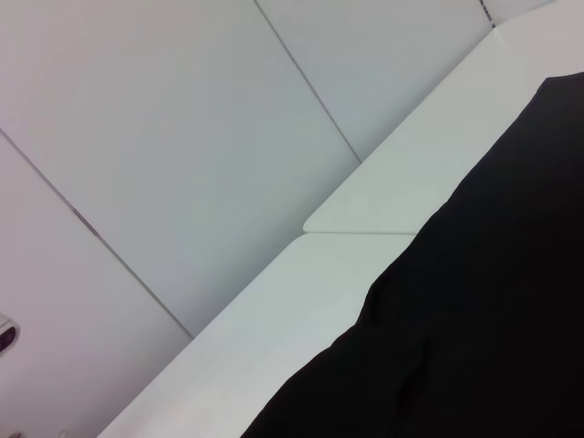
sensor-to-spot at (x=444, y=412) distance:
38 centimeters.
sensor-to-spot at (x=509, y=356) distance:
38 centimeters.
sensor-to-spot at (x=172, y=212) distance:
80 centimeters.
sensor-to-spot at (x=54, y=209) distance:
73 centimeters.
sensor-to-spot at (x=126, y=422) distance:
69 centimeters.
sensor-to-spot at (x=17, y=36) distance:
69 centimeters.
depth reading for the spot at (x=161, y=116):
78 centimeters.
